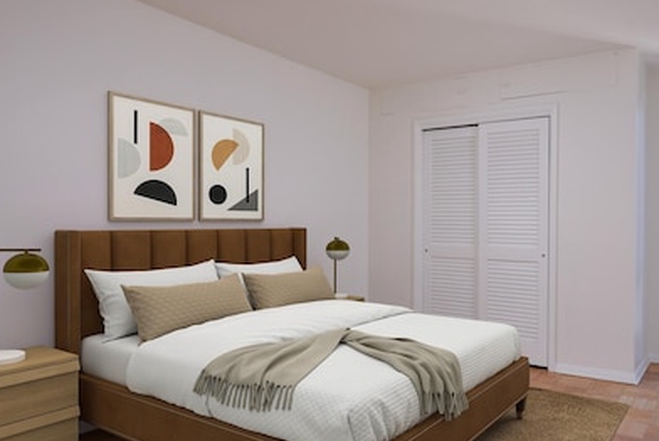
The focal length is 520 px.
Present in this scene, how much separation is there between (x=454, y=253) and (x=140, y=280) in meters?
2.82

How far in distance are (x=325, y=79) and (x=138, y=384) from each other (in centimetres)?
322

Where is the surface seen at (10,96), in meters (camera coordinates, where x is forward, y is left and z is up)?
(3.05, 1.66, 0.65)

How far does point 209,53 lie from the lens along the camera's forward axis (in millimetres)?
3974

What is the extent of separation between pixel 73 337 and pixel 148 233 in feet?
2.46

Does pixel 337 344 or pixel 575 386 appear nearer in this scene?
pixel 337 344

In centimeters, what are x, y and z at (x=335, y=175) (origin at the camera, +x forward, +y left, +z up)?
(508, -8, 43)

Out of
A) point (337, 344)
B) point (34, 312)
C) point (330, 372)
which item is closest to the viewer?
point (330, 372)

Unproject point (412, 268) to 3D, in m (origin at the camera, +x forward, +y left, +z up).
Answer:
(5.13, -0.85, -0.49)

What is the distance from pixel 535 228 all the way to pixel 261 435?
3067mm

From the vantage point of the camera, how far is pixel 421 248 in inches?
200

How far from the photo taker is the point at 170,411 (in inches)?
101

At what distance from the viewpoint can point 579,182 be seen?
404 centimetres

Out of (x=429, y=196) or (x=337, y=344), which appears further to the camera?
(x=429, y=196)

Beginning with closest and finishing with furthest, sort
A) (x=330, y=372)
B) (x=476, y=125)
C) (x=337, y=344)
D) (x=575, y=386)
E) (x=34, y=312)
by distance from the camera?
(x=330, y=372), (x=337, y=344), (x=34, y=312), (x=575, y=386), (x=476, y=125)

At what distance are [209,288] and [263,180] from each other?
134 cm

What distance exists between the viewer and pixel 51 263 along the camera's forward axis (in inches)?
126

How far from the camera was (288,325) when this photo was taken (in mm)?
2877

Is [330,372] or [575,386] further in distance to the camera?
[575,386]

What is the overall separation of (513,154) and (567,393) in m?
2.04

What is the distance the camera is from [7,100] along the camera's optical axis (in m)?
3.04

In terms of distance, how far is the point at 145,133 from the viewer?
3.60m

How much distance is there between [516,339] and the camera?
3.19 metres
